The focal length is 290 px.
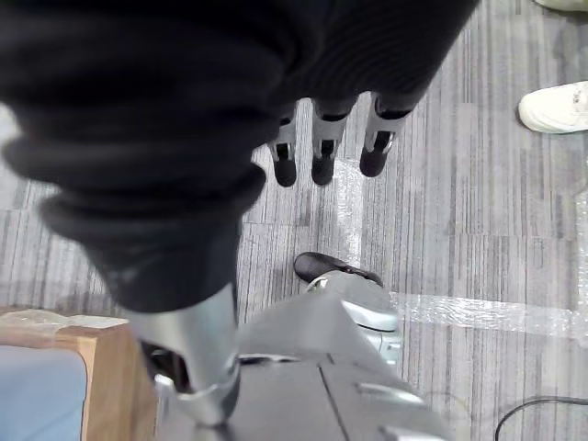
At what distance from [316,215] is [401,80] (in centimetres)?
60.8

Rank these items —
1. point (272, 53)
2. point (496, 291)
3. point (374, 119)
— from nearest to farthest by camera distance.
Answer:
point (272, 53)
point (374, 119)
point (496, 291)

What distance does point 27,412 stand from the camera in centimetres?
35.9

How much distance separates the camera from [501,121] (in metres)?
0.679

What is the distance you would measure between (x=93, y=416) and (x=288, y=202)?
0.544 m

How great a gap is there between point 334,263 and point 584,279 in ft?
1.847

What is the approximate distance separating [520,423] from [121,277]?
86.7 centimetres

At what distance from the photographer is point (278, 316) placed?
204 millimetres

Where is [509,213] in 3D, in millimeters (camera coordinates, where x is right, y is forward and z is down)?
(517, 653, -47)

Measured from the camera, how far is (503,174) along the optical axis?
665 mm

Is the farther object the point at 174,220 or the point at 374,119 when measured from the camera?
the point at 374,119

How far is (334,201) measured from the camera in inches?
27.08

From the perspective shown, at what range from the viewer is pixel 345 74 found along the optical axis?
7.7 cm

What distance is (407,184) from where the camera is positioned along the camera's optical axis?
67.7 centimetres

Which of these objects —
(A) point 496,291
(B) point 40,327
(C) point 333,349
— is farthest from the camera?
(A) point 496,291

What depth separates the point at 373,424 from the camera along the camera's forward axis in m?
0.101

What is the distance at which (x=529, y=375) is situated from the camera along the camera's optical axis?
0.613 metres

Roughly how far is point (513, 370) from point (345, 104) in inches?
29.55

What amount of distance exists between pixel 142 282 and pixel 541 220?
0.850 m

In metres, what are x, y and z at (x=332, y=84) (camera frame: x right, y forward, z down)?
(0.015, 0.081, -0.042)

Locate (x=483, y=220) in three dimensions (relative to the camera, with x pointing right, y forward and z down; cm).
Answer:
(45.9, 65.4, -3.3)

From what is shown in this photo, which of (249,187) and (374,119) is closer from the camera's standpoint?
(249,187)
